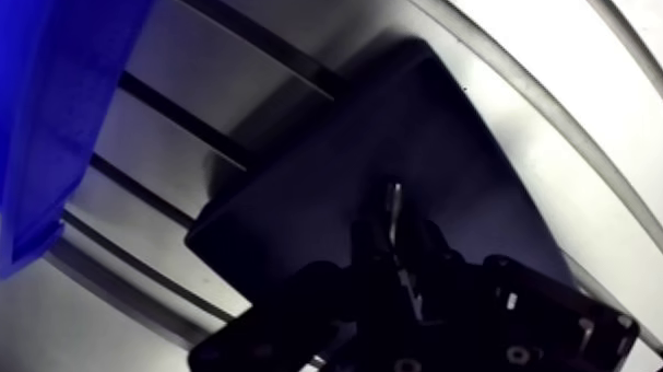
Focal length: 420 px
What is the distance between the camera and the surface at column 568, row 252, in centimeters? 19.2 cm.
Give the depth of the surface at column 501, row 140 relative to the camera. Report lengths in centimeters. 16.8 cm.
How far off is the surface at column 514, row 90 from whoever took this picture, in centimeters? 15.7 cm.
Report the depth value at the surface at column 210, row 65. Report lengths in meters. 0.163 m.
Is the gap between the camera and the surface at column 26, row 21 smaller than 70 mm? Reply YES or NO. NO.
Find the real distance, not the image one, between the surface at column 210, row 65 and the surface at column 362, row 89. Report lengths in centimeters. 6.4 cm.
